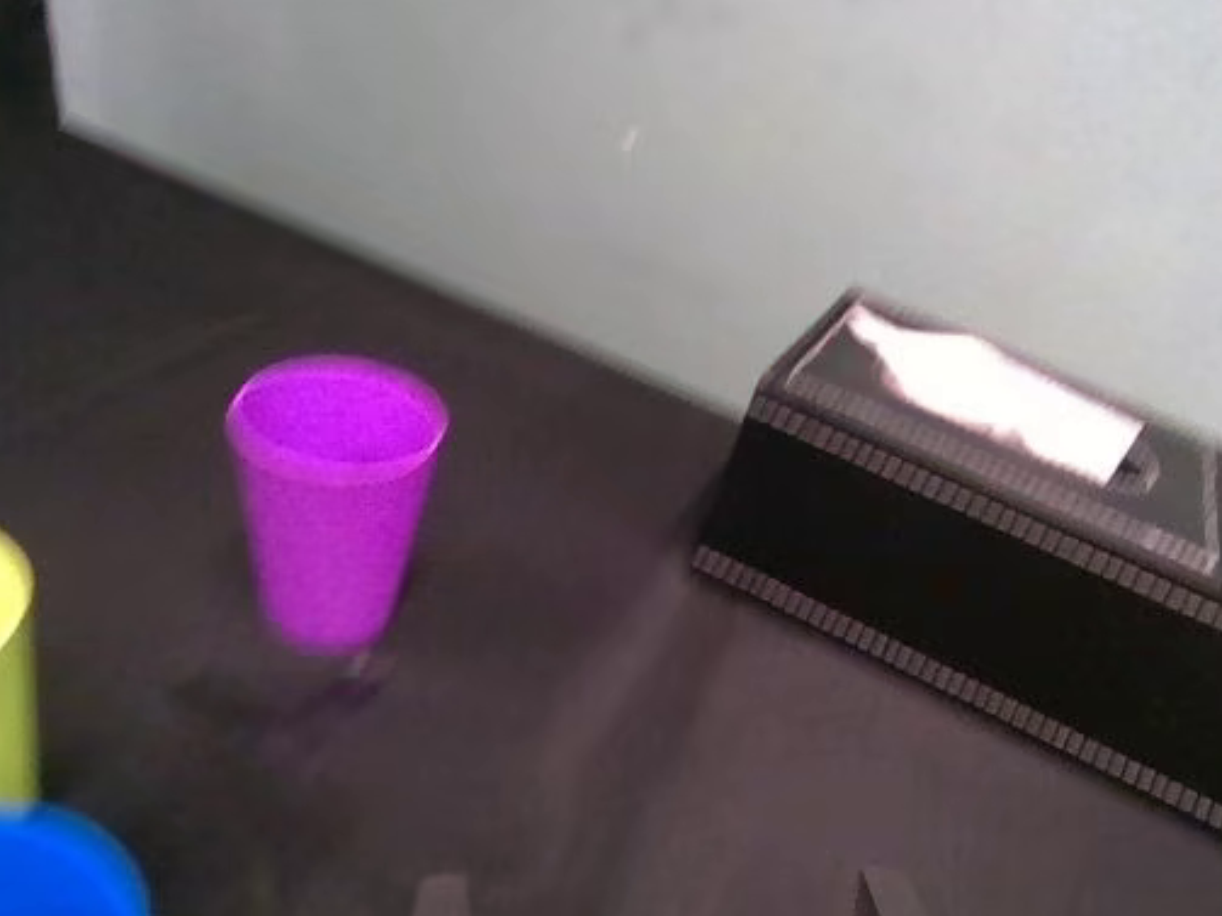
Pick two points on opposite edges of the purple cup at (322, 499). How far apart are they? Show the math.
Real span ~ 5.4 cm
Edges: (239, 475), (414, 527)
Span in pixels = sqrt((414 - 239)**2 + (527 - 475)**2) = 183 px
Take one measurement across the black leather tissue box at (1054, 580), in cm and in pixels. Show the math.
Real span ~ 12.6 cm
Edges: (988, 713), (1139, 414)
Span in pixels = sqrt((1139 - 988)**2 + (713 - 414)**2) = 335 px
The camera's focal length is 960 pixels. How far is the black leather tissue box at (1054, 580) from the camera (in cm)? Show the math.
Depth = focal length * real span / span in pixels = 960 * 12.6 / 335 = 36.1 cm
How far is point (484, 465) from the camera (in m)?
0.438
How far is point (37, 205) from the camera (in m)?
0.530
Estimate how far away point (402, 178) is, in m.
0.844
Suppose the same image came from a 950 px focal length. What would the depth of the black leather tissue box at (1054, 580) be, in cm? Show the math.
Depth = focal length * real span / span in pixels = 950 * 12.6 / 335 = 35.7 cm
